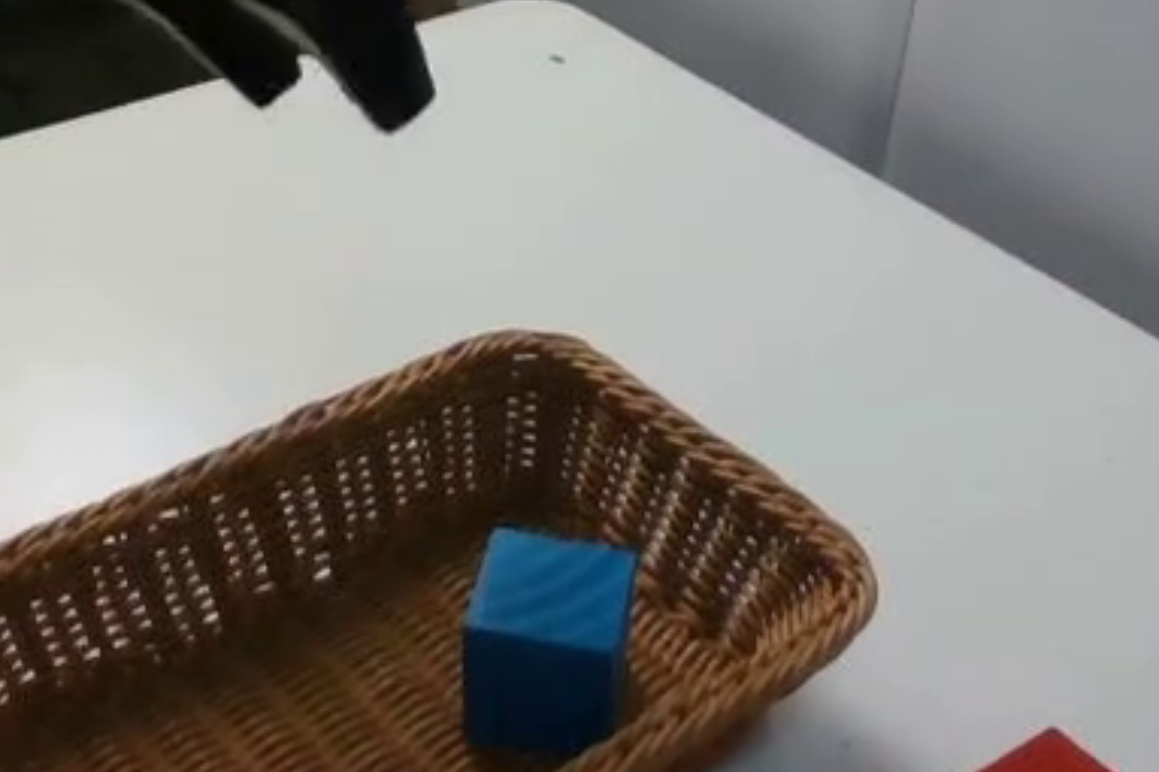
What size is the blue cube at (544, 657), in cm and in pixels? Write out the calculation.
Real size ≈ 7.1 cm
Edge pixels: (536, 753), (555, 539)
Size in pixels = sqrt((555 - 536)^2 + (753 - 539)^2) = 215 px
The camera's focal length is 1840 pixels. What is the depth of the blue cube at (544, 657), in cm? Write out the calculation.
Distance from the camera = focal length * real size / size in pixels = 1840 * 7.1 / 215 = 60.8 cm
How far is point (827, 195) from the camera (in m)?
0.947
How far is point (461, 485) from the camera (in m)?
0.712
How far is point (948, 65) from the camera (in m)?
0.957
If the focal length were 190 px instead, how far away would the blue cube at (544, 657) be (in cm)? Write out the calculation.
Distance from the camera = focal length * real size / size in pixels = 190 * 7.1 / 215 = 6.3 cm
